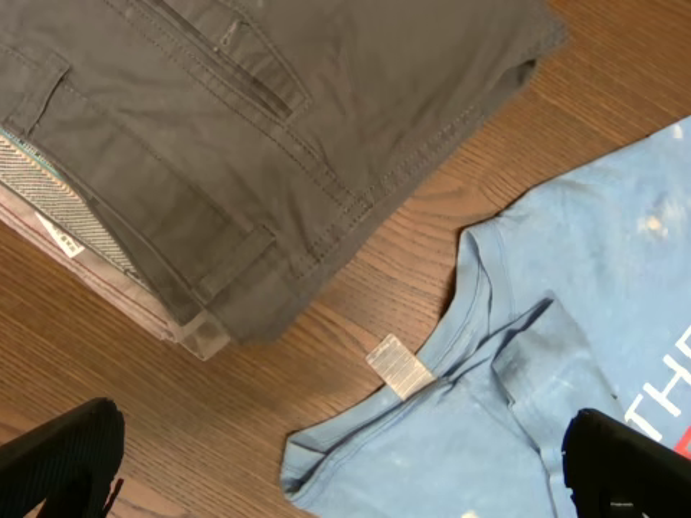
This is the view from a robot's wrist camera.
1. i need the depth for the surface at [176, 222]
roughly 0.242 m
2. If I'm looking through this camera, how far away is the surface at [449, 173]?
roughly 0.332 m
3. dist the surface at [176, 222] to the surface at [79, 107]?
roughly 0.086 m
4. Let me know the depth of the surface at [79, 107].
roughly 0.253 m
